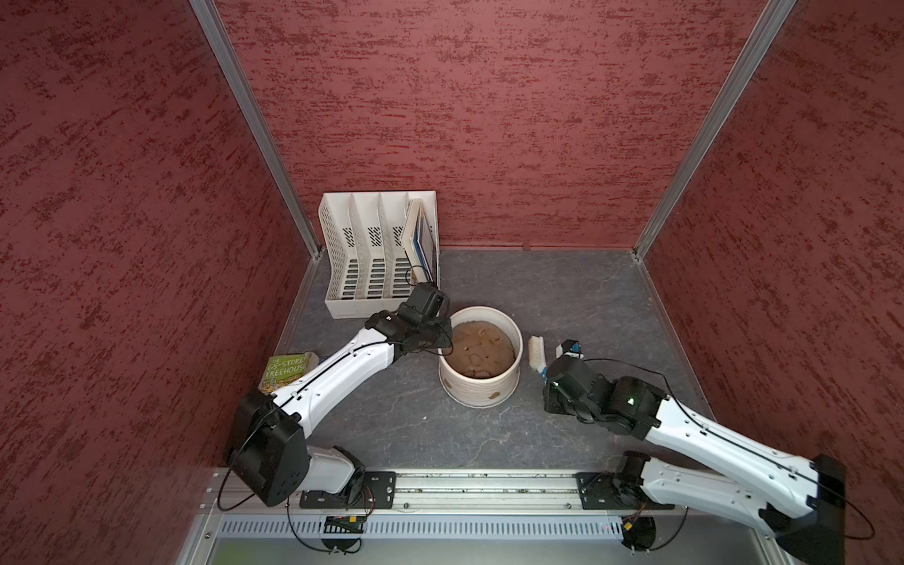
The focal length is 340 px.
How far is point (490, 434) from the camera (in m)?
0.837
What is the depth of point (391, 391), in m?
0.906
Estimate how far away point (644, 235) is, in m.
1.197
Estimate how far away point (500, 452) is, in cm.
81.2
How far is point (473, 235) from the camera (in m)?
1.233
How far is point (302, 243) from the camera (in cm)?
120.8
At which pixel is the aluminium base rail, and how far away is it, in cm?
(417, 493), 76.6 cm
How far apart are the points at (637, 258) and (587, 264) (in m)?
0.225
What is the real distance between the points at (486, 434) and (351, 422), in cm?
34.0
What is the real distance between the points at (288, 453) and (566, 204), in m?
1.006
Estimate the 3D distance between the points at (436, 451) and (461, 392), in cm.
15.3
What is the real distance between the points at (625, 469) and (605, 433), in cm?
16.6
